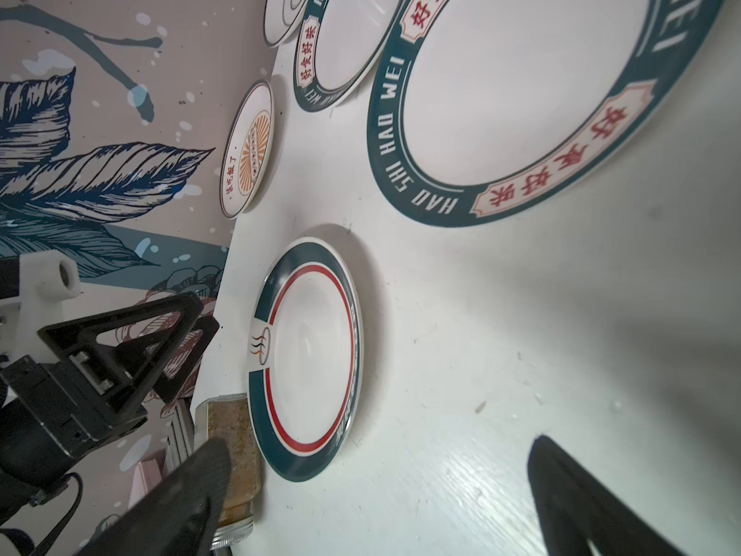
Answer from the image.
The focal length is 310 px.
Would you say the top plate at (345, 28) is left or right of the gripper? Left
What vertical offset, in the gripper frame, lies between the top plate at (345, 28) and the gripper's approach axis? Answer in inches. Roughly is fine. Up 6 inches
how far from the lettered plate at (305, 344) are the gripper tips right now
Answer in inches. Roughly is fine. Approx. 8 inches
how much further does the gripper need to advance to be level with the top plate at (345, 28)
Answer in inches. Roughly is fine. Approx. 12 inches
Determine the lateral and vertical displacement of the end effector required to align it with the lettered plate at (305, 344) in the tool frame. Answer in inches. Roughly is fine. Left 3 inches, down 4 inches
